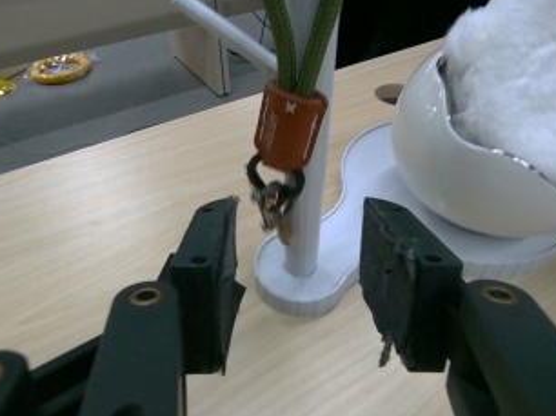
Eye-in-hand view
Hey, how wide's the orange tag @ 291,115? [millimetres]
23 millimetres.

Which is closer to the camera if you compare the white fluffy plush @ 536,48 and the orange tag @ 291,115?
The orange tag.

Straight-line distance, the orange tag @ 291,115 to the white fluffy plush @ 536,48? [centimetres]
15.0 centimetres.

